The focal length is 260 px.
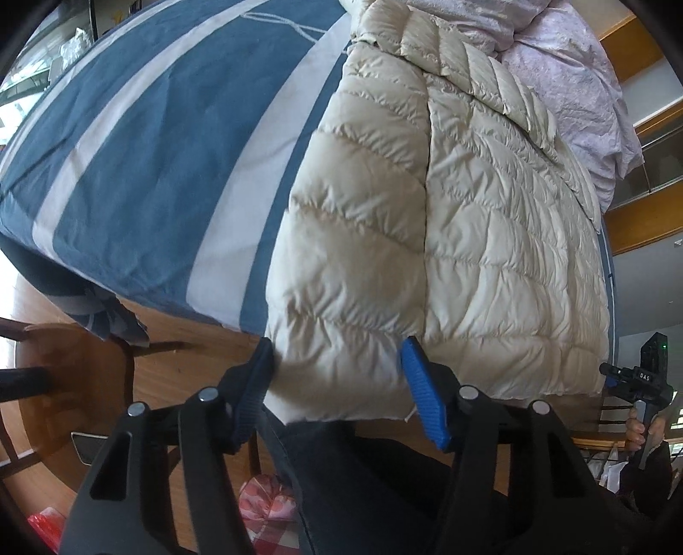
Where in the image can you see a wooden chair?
(64, 363)

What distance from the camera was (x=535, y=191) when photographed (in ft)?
0.67

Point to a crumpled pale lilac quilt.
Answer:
[576, 86]

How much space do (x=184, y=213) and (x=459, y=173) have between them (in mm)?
175

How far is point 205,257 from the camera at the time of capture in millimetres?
115

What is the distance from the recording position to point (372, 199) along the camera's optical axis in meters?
0.13

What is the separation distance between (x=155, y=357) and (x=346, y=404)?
0.86 meters

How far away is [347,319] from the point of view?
11.3cm

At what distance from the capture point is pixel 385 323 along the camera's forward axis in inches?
4.77

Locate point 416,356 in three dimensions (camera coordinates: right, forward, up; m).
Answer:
(0.031, 0.100, -0.032)

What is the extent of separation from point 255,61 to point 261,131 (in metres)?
0.09

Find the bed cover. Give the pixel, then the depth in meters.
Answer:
(150, 150), 0.112 meters

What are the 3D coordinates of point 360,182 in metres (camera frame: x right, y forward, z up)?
(0.009, 0.123, 0.047)

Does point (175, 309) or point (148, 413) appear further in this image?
point (175, 309)

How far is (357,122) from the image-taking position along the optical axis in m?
0.13

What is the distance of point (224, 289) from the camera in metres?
0.12

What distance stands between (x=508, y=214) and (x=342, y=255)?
14.6 cm

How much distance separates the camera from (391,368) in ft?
0.39

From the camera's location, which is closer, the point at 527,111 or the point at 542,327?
the point at 542,327

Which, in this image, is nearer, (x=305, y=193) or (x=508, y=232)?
(x=305, y=193)
